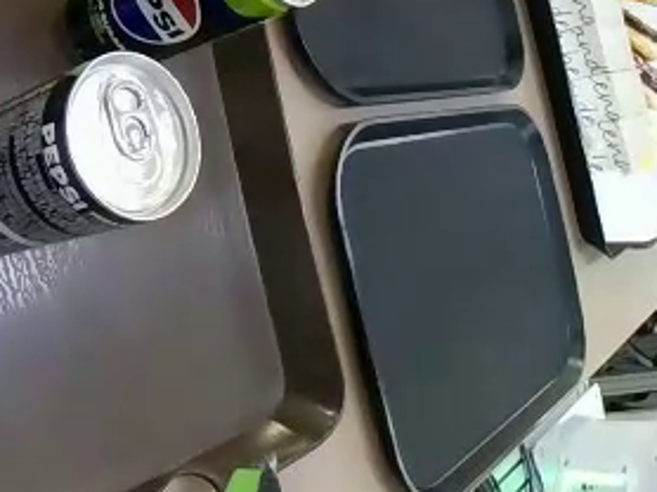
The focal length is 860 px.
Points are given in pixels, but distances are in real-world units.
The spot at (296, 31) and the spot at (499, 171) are 26.4 centimetres apart.
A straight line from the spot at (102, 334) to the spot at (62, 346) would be 2.3 centimetres long.
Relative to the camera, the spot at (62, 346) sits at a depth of 35.7 centimetres.
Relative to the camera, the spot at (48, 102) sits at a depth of 24.1 centimetres.
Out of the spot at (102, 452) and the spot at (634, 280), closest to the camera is the spot at (102, 452).
